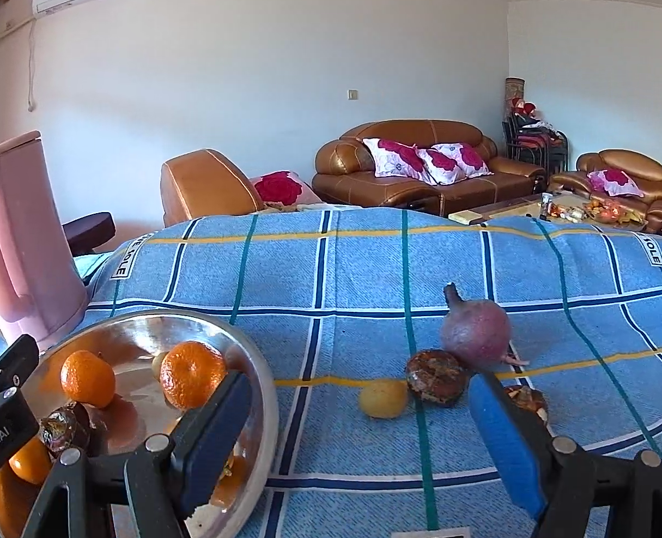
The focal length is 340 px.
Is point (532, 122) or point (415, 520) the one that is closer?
point (415, 520)

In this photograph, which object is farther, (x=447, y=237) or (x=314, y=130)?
(x=314, y=130)

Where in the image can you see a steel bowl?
(259, 389)

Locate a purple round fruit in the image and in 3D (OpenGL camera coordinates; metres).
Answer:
(475,332), at (0.093, -0.041, -0.199)

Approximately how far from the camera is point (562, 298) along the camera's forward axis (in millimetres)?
264

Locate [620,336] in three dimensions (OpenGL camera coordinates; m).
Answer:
(0.265, -0.059, -0.217)

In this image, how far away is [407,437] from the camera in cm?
17.5

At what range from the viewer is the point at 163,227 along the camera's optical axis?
220.3 centimetres

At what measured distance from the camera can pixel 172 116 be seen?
1971mm

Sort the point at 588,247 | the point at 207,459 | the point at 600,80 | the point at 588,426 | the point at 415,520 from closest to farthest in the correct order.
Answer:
the point at 207,459, the point at 415,520, the point at 588,426, the point at 588,247, the point at 600,80

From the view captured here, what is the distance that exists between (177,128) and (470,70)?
314.4cm

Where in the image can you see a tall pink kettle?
[19, 242]

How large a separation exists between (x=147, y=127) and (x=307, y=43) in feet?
4.523

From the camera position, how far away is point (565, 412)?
0.164 metres

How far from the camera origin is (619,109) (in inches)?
93.85

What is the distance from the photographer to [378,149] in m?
2.349

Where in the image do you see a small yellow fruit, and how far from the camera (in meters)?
[383,398], 0.185 meters

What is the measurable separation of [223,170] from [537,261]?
122.1 centimetres

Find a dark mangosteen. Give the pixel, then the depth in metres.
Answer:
(436, 377), 0.188 metres

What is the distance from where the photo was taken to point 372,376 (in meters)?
0.224

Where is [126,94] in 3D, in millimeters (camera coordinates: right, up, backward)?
(-1405, 1189, -1731)

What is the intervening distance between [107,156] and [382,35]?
2484mm
